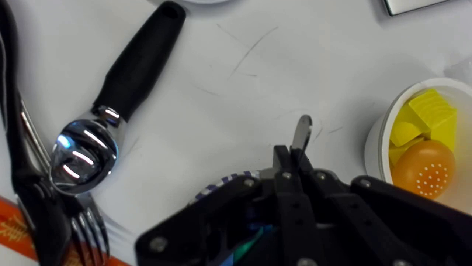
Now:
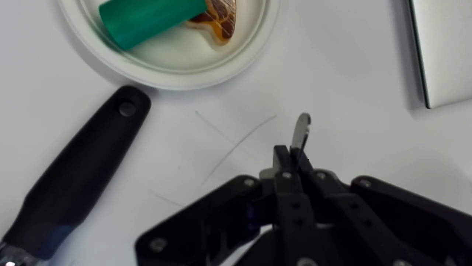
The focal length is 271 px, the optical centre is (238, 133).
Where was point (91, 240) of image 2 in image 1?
[151, 121]
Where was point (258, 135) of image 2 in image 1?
[266, 41]
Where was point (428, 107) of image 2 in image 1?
[391, 14]
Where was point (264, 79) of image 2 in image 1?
[265, 0]
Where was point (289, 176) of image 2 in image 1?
on the gripper
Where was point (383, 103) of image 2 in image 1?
[357, 17]
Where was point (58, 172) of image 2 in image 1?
[128, 57]
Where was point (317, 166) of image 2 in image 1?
[314, 64]
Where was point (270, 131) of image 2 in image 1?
[275, 38]
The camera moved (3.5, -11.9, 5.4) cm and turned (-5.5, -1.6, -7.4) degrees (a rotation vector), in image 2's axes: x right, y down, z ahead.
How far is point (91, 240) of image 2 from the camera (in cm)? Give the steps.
Match in image 1: (151, 121)
Lens distortion: small
Without the rotation = (151, 121) rotated by (5.5, 1.6, 7.4) degrees = (162, 84)
Shift in y = 84 - 240 = -156 px
Pixels from centre = 84 - 133 = -49 px
Depth = (focal length * move down - pixels from centre * move ahead) / shift = (271 * (-11.9) - (-49) * 5.4) / (-156) = (-3224.9 - (-264.6)) / (-156) = -2960.3 / (-156) = 19.0 cm
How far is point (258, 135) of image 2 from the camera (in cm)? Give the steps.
Match in image 1: (266, 41)
Lens distortion: small
Without the rotation = (266, 41) rotated by (5.5, 1.6, 7.4) degrees = (289, 16)
Shift in y = 16 - 135 = -119 px
Pixels from centre = 16 - 133 = -117 px
Depth = (focal length * move down - pixels from centre * move ahead) / shift = (271 * (-11.9) - (-117) * 5.4) / (-119) = (-3224.9 - (-631.8)) / (-119) = -2593.1 / (-119) = 21.8 cm
